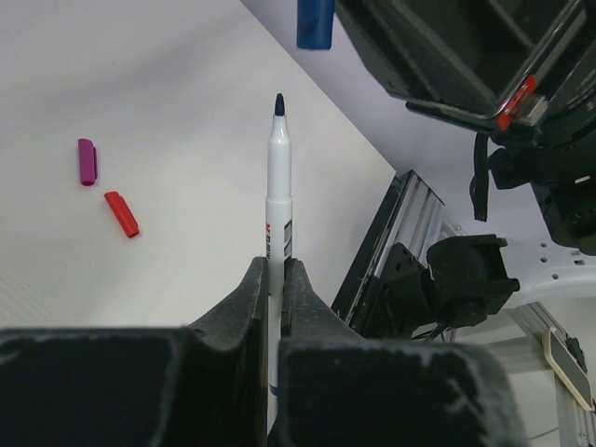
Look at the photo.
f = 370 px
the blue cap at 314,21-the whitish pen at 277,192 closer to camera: blue cap
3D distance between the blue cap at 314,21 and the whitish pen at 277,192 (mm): 54
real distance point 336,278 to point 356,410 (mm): 415
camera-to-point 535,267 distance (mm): 349
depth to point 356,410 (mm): 30
